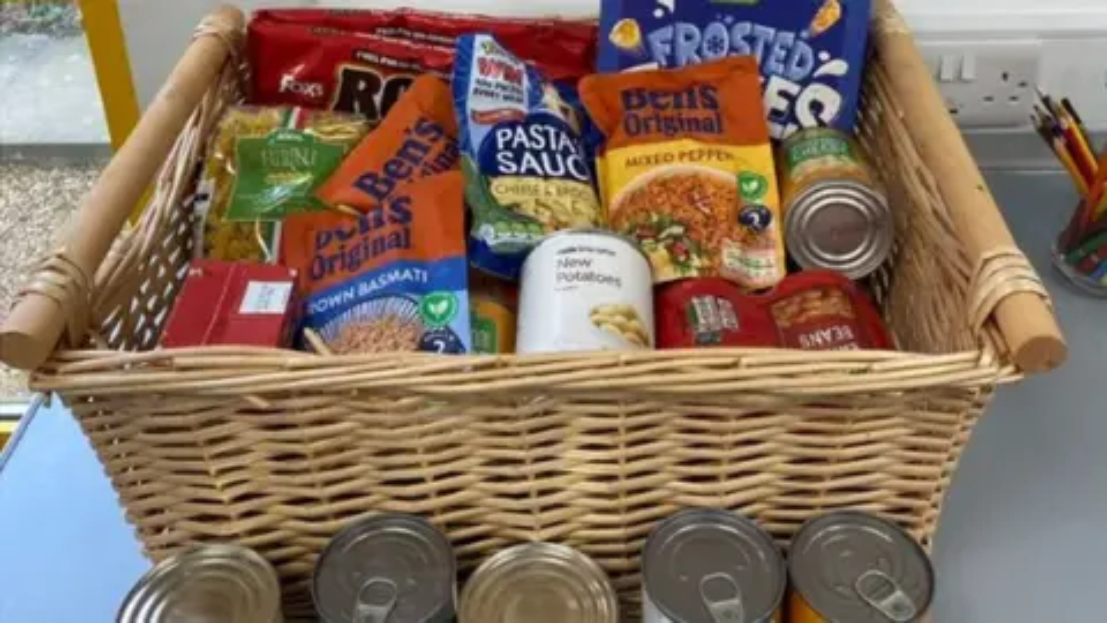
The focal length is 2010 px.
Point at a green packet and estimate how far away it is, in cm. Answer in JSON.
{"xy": [287, 160], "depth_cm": 134.7}
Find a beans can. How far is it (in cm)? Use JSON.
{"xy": [833, 204], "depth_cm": 130.9}
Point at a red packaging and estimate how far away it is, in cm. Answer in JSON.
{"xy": [386, 61], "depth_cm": 140.7}
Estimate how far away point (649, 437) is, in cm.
112.5
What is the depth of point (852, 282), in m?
1.290
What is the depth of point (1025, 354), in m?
1.079
